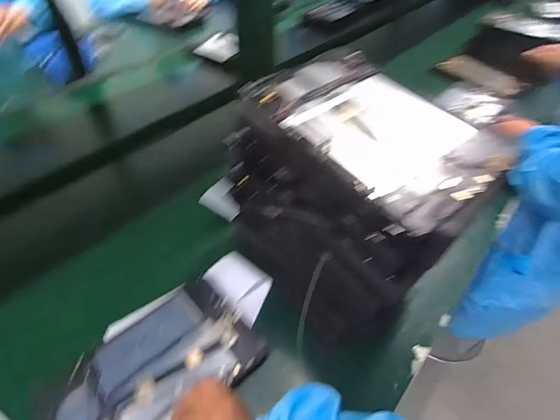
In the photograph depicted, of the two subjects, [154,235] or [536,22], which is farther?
[536,22]

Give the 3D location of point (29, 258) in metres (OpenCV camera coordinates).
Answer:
(-0.509, 0.098, 0.674)

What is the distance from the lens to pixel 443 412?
3.645ft

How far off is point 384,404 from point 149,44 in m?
1.24

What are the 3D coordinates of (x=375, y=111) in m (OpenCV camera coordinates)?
(0.097, -0.100, 0.337)

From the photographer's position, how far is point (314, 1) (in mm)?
1335

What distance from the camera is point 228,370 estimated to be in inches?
16.39

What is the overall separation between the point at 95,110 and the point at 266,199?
86.1 cm

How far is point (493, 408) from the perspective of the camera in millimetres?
1047

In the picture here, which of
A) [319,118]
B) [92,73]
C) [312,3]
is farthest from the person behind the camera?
[312,3]

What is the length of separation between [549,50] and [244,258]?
93.3cm

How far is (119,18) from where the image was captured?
1.17m

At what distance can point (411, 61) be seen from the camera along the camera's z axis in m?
1.27

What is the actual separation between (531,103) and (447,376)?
2.920ft

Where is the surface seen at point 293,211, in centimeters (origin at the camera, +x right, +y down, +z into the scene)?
(1.5, 0.2, 38.2)

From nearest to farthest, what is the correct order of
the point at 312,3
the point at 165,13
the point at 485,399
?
the point at 485,399 < the point at 165,13 < the point at 312,3

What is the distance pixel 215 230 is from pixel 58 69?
0.68 m

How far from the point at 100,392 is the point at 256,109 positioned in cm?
37.3

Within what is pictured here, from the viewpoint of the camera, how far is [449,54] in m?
1.12

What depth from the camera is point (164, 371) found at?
41.3 cm

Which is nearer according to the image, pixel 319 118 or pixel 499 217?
pixel 319 118

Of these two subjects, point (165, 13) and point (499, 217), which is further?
point (165, 13)

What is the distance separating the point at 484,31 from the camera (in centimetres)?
99.4
